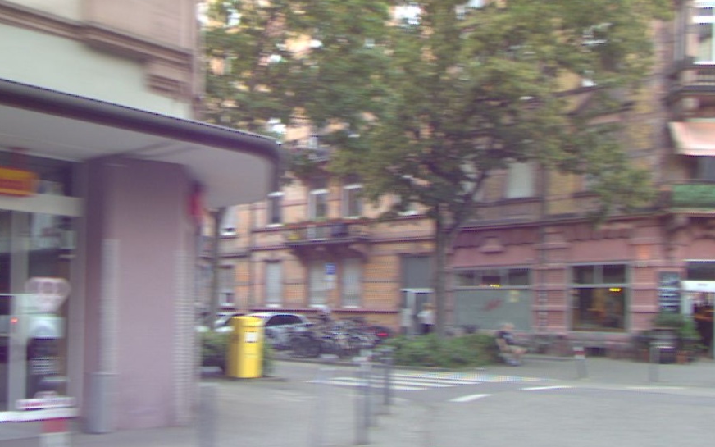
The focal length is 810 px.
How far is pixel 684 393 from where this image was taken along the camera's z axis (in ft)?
49.3

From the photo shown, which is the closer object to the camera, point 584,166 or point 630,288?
point 584,166

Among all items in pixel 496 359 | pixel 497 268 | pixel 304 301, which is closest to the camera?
pixel 496 359

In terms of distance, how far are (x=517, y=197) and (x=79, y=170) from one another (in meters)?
23.7

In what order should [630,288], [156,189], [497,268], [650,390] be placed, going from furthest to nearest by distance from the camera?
[497,268] → [630,288] → [650,390] → [156,189]

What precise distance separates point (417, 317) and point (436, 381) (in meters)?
14.5

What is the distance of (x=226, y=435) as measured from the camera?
27.1 feet

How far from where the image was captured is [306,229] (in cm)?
3708

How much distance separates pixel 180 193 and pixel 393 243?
24.3 m

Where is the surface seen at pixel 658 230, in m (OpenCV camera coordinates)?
(9.20, 0.29, 27.88)

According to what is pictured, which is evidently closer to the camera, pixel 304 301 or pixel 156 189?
pixel 156 189

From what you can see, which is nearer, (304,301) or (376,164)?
(376,164)

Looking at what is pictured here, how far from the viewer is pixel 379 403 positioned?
39.7 ft

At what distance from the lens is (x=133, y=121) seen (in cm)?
767

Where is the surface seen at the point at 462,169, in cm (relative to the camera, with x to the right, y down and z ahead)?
(305, -155, 2614)

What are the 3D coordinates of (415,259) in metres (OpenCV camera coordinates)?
(2.16, 1.41, 33.44)

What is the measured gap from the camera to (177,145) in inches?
345

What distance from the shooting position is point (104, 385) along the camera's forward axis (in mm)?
8243

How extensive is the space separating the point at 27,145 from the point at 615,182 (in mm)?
18778

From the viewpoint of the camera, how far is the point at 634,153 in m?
28.4

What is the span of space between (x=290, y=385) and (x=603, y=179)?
12697 mm

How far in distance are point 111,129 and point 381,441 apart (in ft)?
13.9

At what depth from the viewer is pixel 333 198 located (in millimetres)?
36045
